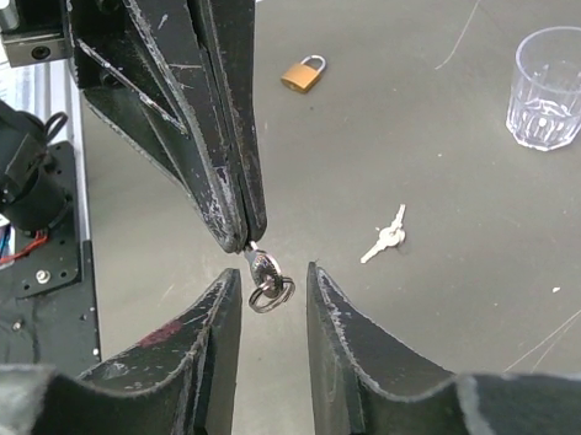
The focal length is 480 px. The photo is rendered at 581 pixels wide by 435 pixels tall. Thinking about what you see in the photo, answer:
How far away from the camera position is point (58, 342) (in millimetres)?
458

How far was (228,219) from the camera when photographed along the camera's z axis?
0.456 feet

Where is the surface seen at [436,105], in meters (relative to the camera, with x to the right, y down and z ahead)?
(0.161, -0.124, 0.530)

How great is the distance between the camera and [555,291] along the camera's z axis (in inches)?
16.02

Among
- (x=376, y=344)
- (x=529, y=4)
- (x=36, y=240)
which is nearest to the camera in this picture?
(x=376, y=344)

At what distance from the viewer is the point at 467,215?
45.7 centimetres

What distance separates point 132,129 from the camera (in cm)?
16.0

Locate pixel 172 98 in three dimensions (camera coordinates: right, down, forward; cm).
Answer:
(-3.4, -3.5, 14.0)

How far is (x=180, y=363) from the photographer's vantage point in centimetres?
7.9

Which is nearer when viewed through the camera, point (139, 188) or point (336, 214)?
point (336, 214)

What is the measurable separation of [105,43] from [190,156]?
4.6cm

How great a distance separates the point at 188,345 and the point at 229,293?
3.3 centimetres

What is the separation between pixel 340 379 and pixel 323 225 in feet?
1.33

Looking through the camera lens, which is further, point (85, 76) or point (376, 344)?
point (85, 76)

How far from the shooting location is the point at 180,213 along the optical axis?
515mm

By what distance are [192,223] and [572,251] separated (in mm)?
361

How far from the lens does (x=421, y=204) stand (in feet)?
1.54

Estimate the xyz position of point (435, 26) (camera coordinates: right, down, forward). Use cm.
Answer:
(17.9, -23.7, 59.4)

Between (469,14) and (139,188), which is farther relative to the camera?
(469,14)

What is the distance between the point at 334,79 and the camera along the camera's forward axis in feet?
1.89

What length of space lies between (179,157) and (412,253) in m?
0.34

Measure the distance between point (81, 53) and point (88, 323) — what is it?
0.37 m

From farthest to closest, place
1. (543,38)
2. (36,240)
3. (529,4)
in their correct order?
(529,4) > (36,240) > (543,38)
